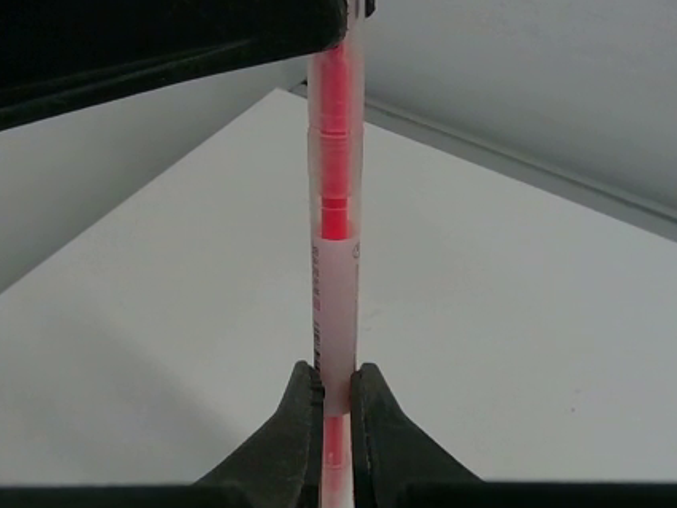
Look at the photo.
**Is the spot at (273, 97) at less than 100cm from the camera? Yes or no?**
yes

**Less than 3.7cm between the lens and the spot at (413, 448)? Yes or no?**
no

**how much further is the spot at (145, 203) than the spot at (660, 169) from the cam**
about 11.5cm

